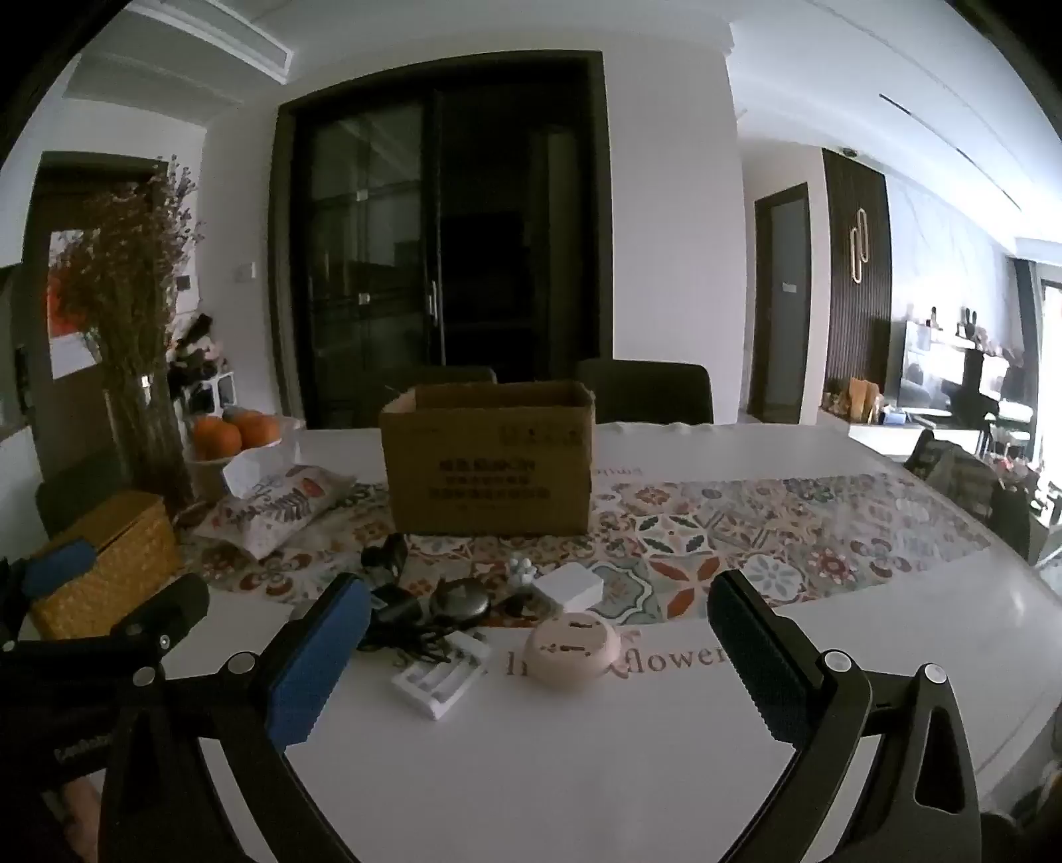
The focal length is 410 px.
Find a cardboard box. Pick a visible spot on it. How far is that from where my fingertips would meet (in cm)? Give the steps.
Where the fingertips would meet: at (540, 569), depth ~ 12.9 cm
Cardboard box: at (477, 457), depth ~ 41.6 cm
Ahead = object depth - fingertip depth = 41.6 - 12.9 = 28.7 cm
Right of the fingertips ~ -6.1 cm
Down from the fingertips ~ -3.7 cm
Distance = sqrt(ahead**2 + right**2 + down**2) = sqrt(28.7**2 + (-6.1)**2 + (-3.7)**2) = 29.6 cm
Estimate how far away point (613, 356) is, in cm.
160.8
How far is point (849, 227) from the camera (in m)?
1.884
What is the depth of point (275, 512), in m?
0.423
